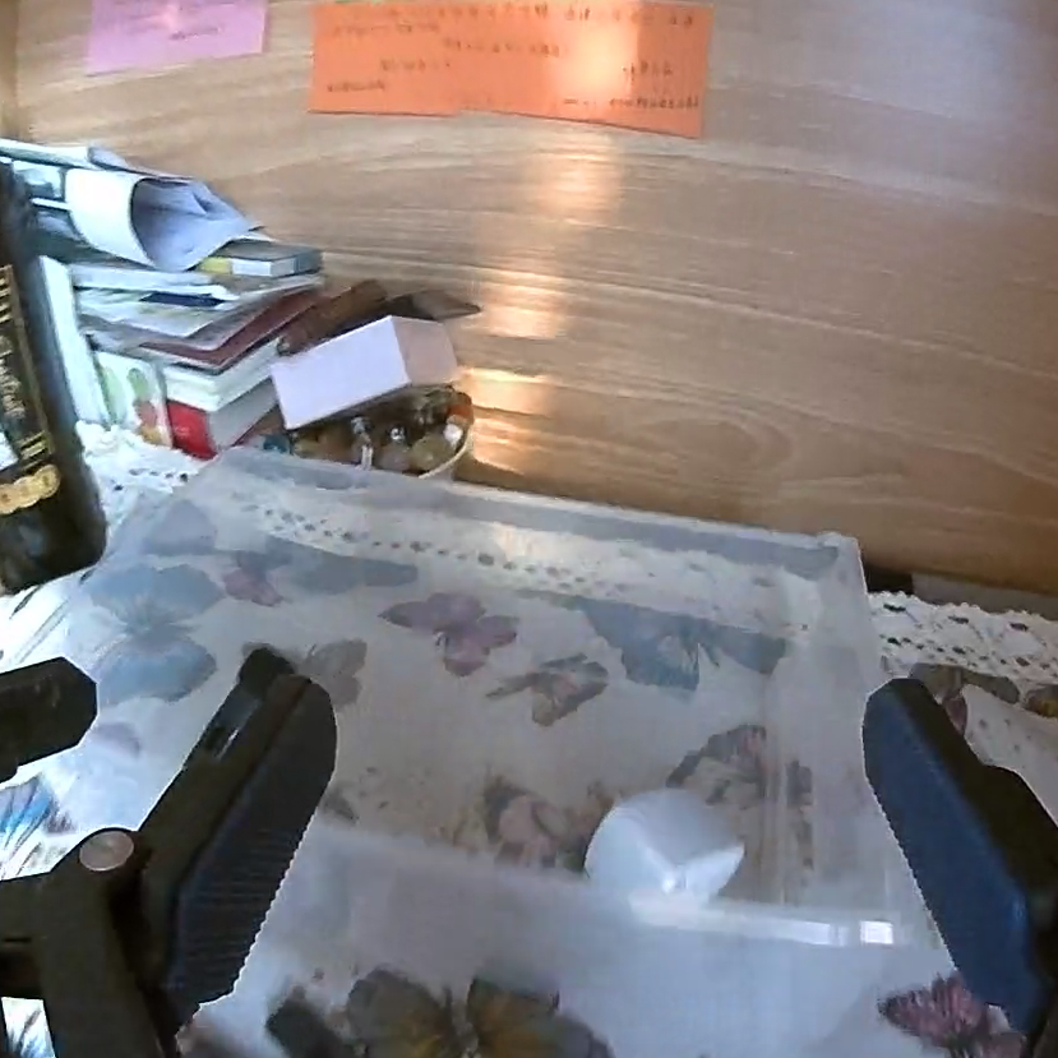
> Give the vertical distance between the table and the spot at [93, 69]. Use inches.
8.9 inches
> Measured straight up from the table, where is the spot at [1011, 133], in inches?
8.5 inches
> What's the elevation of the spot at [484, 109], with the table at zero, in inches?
7.5 inches
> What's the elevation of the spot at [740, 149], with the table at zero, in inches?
7.2 inches
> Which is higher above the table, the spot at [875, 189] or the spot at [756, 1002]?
The spot at [875, 189]
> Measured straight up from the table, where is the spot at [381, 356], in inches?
3.3 inches
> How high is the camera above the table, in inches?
8.9 inches
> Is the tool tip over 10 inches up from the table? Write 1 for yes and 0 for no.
0
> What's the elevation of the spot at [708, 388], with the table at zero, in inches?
2.4 inches
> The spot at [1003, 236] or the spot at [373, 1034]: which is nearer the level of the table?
The spot at [373, 1034]
